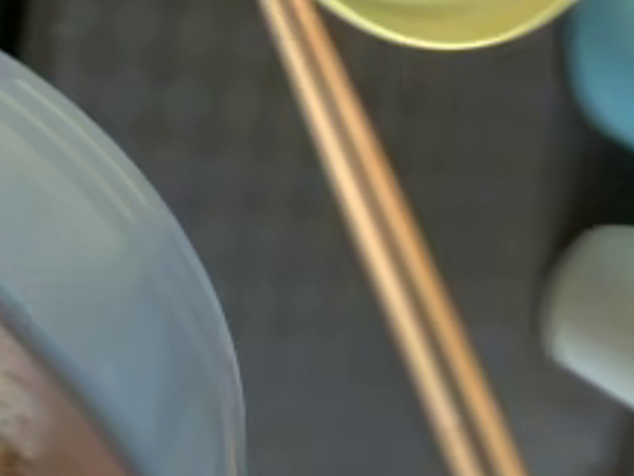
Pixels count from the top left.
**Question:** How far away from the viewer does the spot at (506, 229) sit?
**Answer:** 34.1 centimetres.

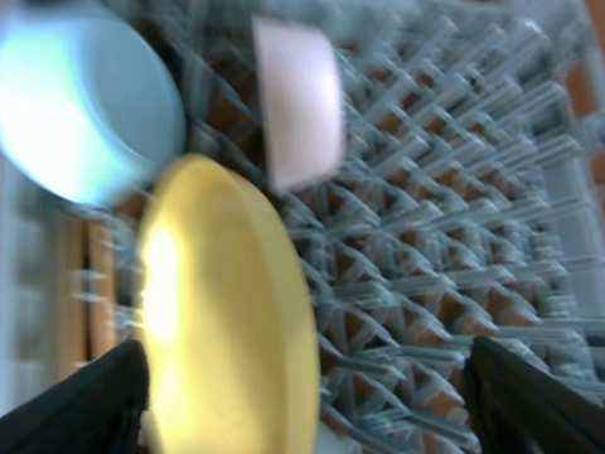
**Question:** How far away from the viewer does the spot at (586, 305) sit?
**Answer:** 39.7 centimetres.

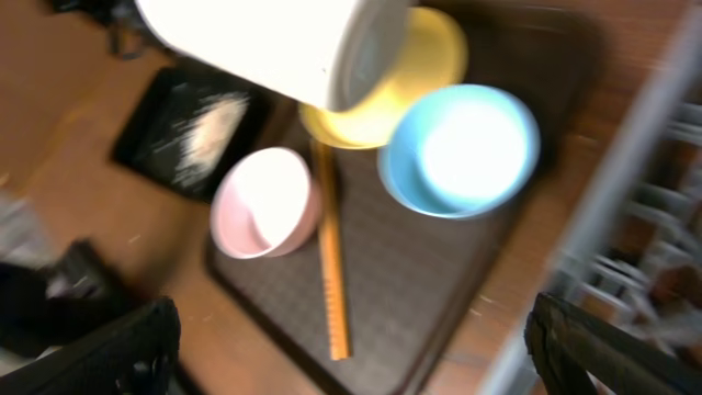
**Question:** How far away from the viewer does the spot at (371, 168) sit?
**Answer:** 37.4 centimetres.

